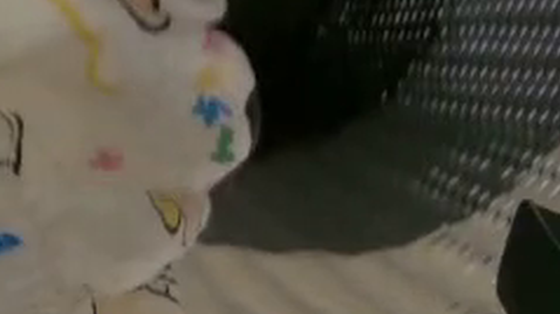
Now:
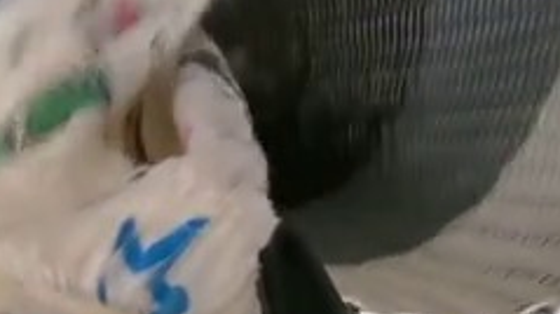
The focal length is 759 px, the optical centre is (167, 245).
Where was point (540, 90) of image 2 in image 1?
out of view
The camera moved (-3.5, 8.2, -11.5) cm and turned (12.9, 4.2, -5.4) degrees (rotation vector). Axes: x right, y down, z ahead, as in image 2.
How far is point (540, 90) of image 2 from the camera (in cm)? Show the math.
Match in image 1: out of view, so can't triangulate
Depth ≈ 57.9 cm
